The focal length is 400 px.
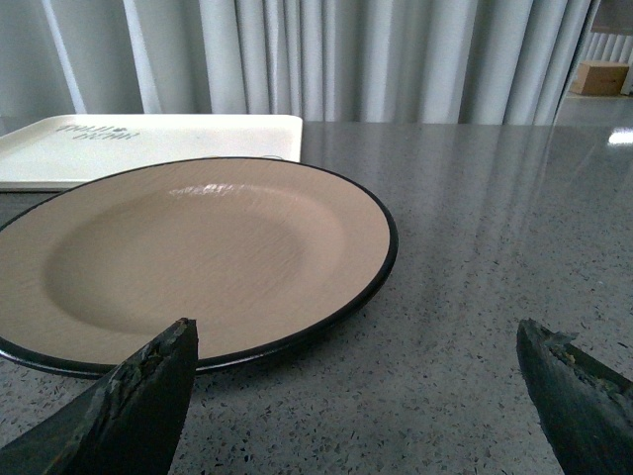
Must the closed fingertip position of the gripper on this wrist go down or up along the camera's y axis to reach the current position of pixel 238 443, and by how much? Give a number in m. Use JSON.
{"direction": "down", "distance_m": 0.062}

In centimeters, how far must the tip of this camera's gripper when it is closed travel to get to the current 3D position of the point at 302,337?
5.3

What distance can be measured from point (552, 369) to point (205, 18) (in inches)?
25.16

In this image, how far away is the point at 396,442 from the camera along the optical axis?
0.164m

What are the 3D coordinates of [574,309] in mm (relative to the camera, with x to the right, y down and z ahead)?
(159, 41, 241)

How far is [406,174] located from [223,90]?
0.347 m

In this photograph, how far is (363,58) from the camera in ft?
2.025

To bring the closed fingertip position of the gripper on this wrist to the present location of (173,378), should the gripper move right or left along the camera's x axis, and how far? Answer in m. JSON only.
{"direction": "left", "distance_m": 0.039}

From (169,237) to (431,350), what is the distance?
7.28 inches

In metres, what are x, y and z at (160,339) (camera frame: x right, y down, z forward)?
(-0.035, 0.022, 0.087)

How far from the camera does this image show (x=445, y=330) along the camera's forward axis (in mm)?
223

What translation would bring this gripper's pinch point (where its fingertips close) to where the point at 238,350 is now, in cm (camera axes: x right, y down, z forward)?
(-3.7, 1.7, 4.5)

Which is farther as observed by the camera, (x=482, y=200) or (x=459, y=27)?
(x=459, y=27)

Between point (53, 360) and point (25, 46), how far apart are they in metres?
0.715

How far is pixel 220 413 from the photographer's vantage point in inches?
6.91

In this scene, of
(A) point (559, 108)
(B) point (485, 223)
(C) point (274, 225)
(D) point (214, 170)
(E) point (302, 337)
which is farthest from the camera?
(A) point (559, 108)

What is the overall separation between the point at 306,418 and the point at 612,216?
1.130ft

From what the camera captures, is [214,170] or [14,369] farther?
[214,170]

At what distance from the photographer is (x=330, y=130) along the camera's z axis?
0.600 metres

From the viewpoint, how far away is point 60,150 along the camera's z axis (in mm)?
499

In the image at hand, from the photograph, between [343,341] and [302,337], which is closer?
[302,337]

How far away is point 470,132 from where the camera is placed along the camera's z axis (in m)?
0.607

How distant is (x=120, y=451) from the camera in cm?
6.8

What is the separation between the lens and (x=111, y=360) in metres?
0.143

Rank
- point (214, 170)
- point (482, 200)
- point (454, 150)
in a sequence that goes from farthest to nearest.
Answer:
point (454, 150)
point (482, 200)
point (214, 170)

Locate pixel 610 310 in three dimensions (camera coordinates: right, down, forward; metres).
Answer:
(0.182, 0.042, 0.241)

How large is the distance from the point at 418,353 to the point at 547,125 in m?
0.592
